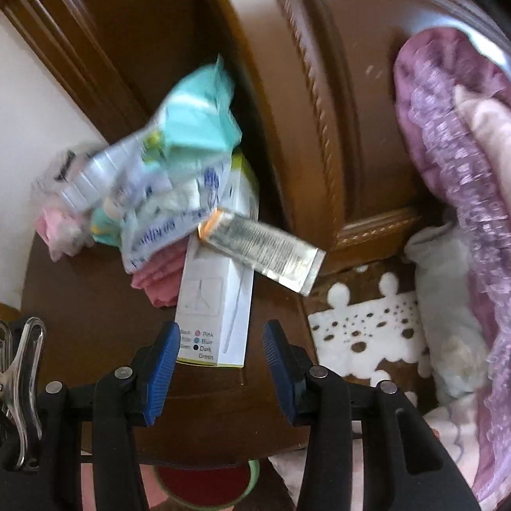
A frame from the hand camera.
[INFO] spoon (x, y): no spoon in this image
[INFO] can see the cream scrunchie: no
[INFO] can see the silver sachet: yes
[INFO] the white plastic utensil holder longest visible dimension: can't see any white plastic utensil holder
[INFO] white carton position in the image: <215, 311>
